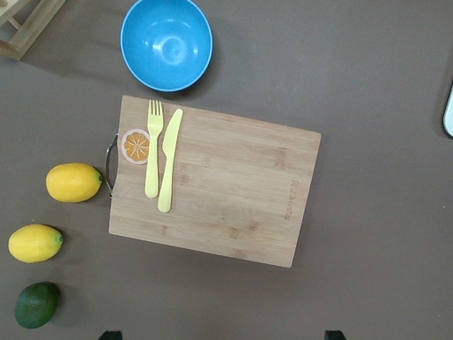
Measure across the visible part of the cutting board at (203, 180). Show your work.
True size: about 32.2 cm
Endpoints: (118, 164), (306, 201)
Apparent size = sqrt((306 - 118)^2 + (201 - 164)^2) = 192 px
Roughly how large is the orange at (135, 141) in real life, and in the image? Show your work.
True size: about 5.6 cm
Endpoints: (135, 129), (135, 163)
Apparent size = 163 - 129 = 34 px
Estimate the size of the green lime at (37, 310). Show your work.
True size: about 7.7 cm
Endpoints: (37, 283), (37, 327)
Apparent size = 327 - 283 = 44 px
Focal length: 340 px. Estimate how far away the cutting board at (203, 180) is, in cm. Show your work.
Depth = focal length * true size / apparent size = 340 * 32.2 / 192 = 57.0 cm
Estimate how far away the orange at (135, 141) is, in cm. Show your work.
Depth = focal length * true size / apparent size = 340 * 5.6 / 34 = 56.0 cm
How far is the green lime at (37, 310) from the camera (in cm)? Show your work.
Depth = focal length * true size / apparent size = 340 * 7.7 / 44 = 59.5 cm
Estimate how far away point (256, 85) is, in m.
0.55
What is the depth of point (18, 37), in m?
0.53
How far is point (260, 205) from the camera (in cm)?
58.3
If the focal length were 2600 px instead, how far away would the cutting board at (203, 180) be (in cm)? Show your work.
Depth = focal length * true size / apparent size = 2600 * 32.2 / 192 = 436.0 cm
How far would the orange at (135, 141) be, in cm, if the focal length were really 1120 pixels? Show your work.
Depth = focal length * true size / apparent size = 1120 * 5.6 / 34 = 184.5 cm
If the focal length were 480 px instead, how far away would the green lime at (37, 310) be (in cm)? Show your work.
Depth = focal length * true size / apparent size = 480 * 7.7 / 44 = 84.0 cm
